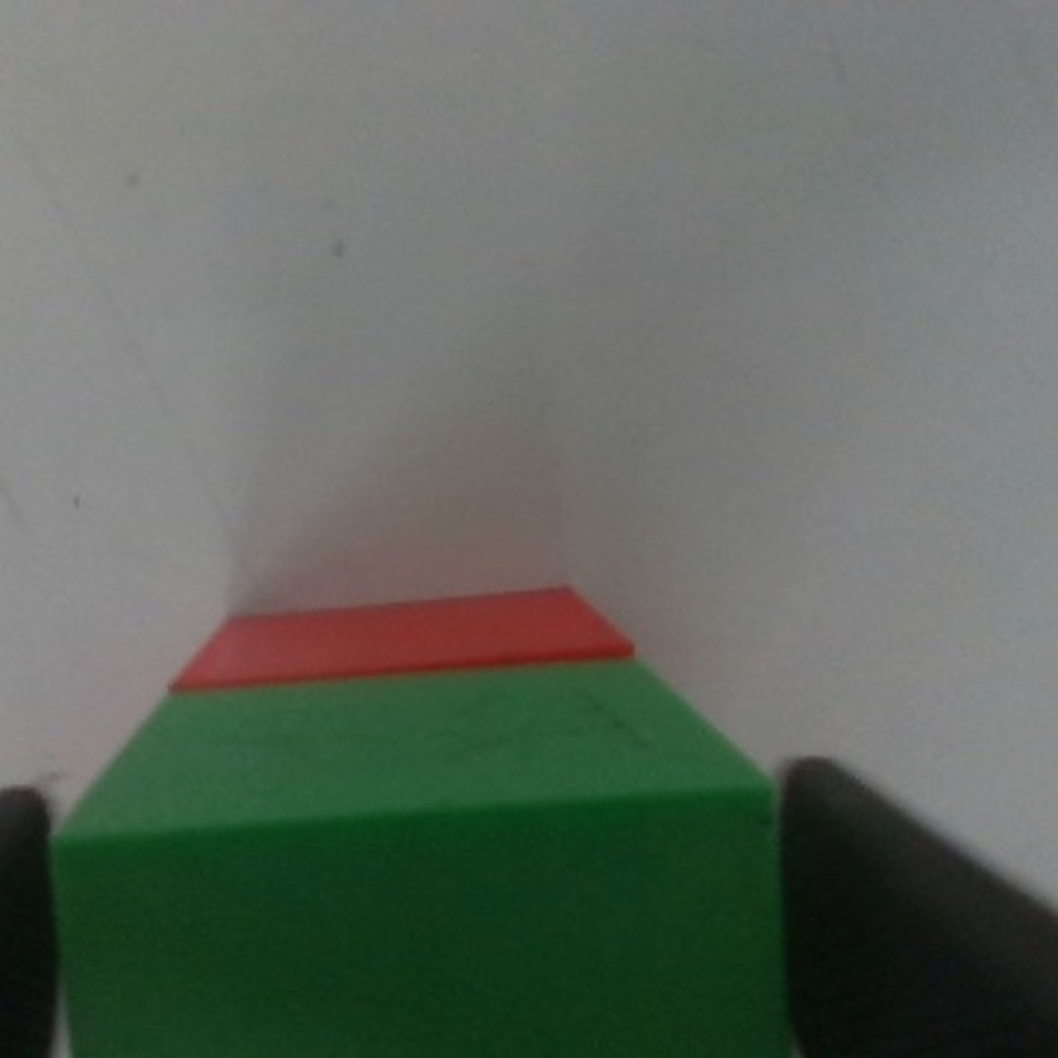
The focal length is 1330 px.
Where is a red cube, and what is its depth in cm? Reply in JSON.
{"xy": [401, 636], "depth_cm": 17.3}
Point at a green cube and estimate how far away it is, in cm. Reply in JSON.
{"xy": [421, 865], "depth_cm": 10.0}
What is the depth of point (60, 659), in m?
0.190
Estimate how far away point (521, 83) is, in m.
0.185
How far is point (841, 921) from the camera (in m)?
0.101
